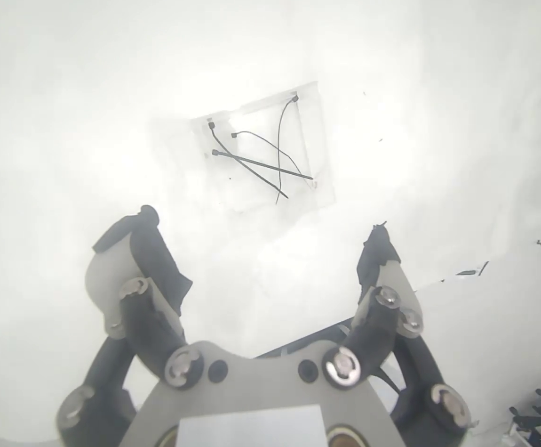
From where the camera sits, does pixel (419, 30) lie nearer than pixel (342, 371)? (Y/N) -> N.
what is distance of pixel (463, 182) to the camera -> 25.1 cm.
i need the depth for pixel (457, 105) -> 21.2 cm.
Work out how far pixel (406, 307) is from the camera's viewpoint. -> 8.5 cm.
